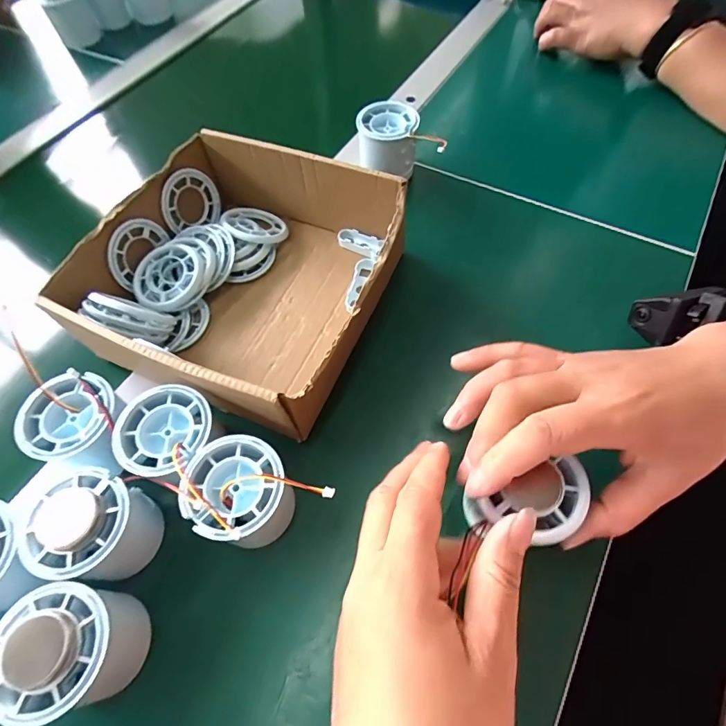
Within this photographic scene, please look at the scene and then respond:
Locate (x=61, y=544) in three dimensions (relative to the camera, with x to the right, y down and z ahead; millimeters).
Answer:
(-153, 92, 225)

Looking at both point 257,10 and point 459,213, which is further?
point 257,10

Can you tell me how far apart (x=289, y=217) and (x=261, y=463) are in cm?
24.4

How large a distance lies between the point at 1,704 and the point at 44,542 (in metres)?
0.07

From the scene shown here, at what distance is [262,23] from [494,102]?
481 mm

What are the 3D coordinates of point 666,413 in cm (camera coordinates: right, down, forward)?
(13.8, 2.3, 20.1)

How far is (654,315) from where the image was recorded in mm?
288

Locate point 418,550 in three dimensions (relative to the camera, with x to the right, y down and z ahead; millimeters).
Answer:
(23, 77, 182)

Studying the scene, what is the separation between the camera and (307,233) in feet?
1.29

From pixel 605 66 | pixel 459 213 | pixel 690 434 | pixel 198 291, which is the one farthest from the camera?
pixel 605 66

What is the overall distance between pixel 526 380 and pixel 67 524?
245 mm

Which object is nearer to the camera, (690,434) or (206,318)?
(690,434)

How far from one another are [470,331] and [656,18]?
36.1 cm

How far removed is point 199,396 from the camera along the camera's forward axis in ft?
0.87

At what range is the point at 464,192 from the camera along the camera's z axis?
424mm

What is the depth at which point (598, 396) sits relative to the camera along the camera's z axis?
20.5 cm

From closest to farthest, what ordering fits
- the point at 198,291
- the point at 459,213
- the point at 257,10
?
the point at 198,291
the point at 459,213
the point at 257,10

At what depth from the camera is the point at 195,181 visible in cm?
37.7

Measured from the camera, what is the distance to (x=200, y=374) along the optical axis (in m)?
0.25

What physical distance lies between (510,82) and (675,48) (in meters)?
0.20

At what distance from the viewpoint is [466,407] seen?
0.768 ft

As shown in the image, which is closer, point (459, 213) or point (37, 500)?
point (37, 500)

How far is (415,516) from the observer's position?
7.62 inches
